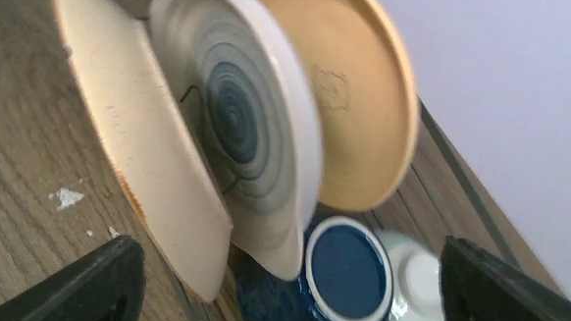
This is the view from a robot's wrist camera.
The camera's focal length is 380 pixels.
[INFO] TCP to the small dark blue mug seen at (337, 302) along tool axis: 9.2 centimeters
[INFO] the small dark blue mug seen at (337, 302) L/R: Right
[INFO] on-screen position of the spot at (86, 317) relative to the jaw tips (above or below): Below
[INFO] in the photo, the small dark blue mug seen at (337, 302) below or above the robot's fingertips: Below
